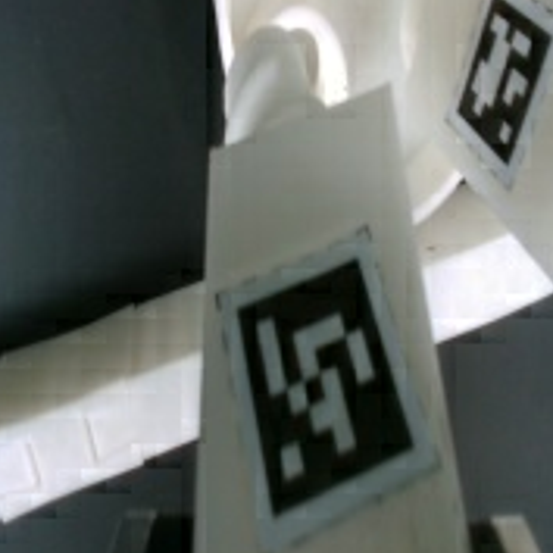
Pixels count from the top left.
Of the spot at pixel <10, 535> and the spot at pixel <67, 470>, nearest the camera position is the spot at pixel <67, 470>.
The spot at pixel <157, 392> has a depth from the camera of 17.1 centimeters.
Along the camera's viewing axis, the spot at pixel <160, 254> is 19.0 centimeters out.
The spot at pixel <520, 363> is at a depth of 23.4 centimeters.
